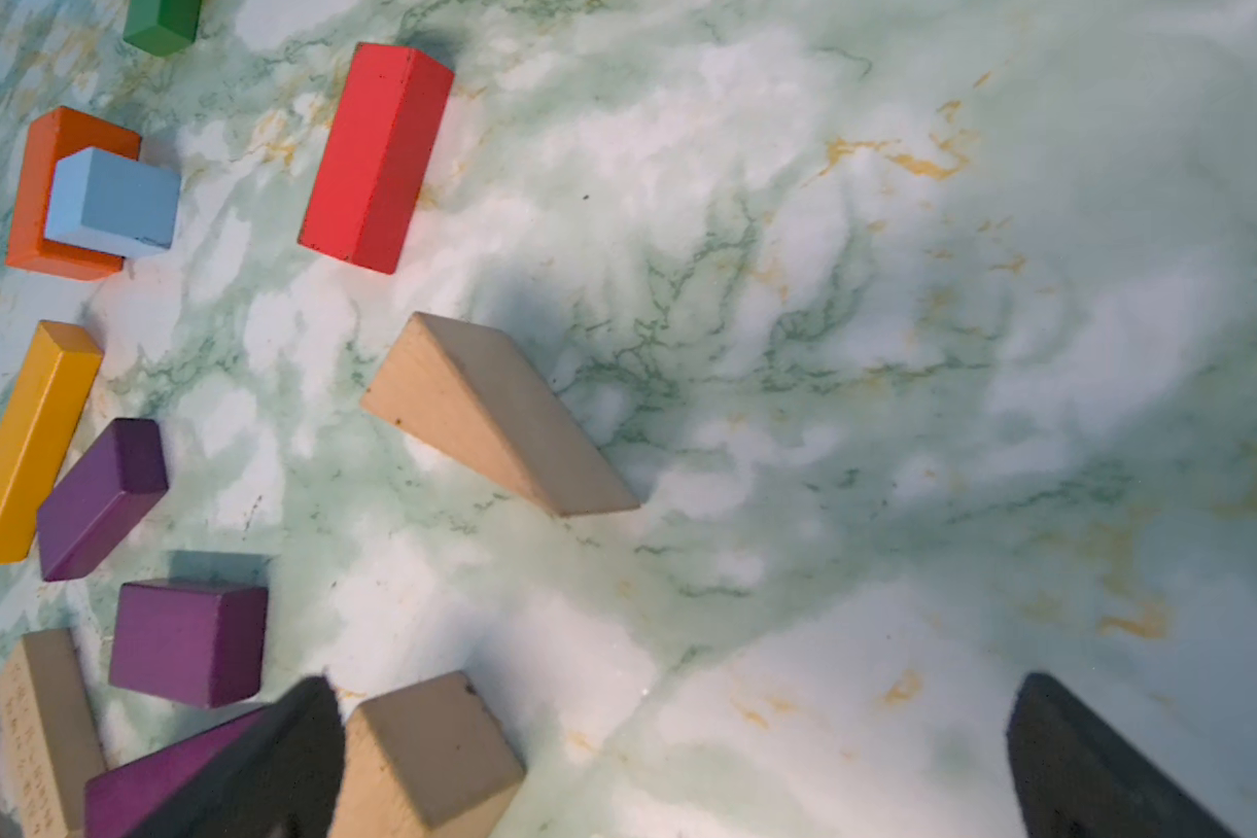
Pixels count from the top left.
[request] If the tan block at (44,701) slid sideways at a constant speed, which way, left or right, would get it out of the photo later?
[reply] right
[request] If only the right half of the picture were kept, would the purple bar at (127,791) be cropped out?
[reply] yes
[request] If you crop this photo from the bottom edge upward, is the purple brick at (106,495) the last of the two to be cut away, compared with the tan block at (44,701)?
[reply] yes
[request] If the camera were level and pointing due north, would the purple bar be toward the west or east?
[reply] west
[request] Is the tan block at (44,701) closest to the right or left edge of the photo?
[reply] left
